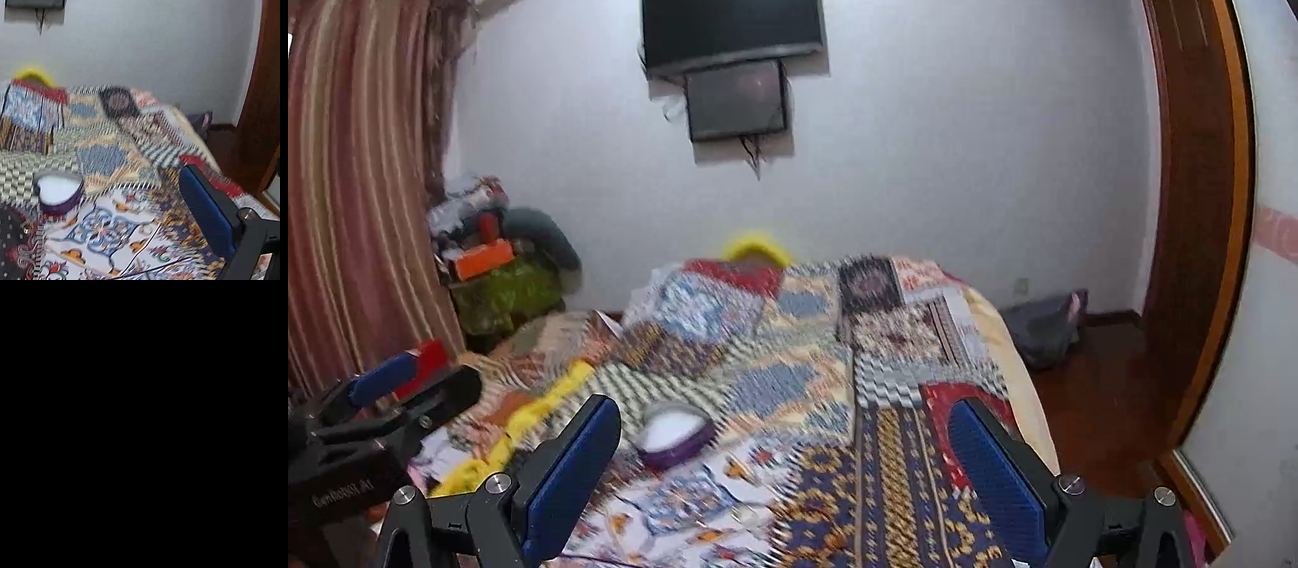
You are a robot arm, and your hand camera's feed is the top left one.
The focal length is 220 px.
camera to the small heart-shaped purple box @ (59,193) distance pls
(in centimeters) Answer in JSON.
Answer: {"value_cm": 39.0}
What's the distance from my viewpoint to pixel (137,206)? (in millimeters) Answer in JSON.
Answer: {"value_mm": 386}
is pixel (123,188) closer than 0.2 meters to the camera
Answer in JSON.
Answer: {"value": false}
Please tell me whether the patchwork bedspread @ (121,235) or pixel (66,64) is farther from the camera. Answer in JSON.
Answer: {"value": "pixel (66,64)"}
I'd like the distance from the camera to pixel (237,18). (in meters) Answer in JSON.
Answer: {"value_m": 1.798}
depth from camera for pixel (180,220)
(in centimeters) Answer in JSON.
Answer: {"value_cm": 36.5}
